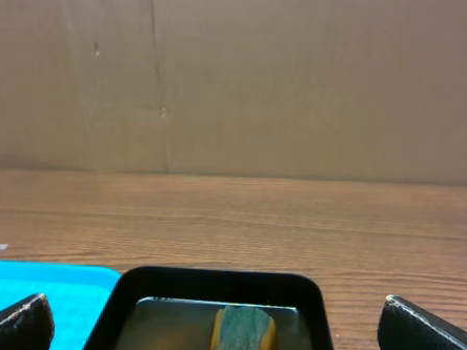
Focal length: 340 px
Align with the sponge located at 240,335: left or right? right
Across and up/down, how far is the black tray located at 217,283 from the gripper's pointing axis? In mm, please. 2 mm right, 152 mm down
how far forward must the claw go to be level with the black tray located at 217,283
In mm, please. 193 mm
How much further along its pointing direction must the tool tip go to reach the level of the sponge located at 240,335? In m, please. 0.128 m
